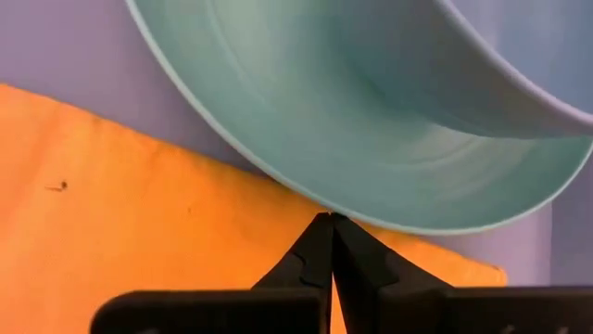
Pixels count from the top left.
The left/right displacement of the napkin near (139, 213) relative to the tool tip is 0.066 m left.
